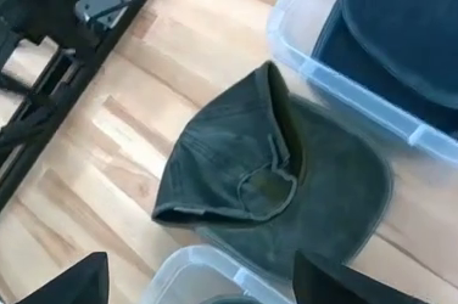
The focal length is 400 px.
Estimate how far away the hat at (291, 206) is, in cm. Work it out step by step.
True span ≈ 22.2 cm
Edge pixels: (189, 122), (351, 256)
Apparent span = √((351 − 189)² + (256 − 122)²) = 210 px
Depth = focal length × true span / apparent span = 400 × 22.2 / 210 = 42.3 cm
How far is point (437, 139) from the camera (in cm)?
22.4
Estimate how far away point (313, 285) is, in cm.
10.0
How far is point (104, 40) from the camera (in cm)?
54.5
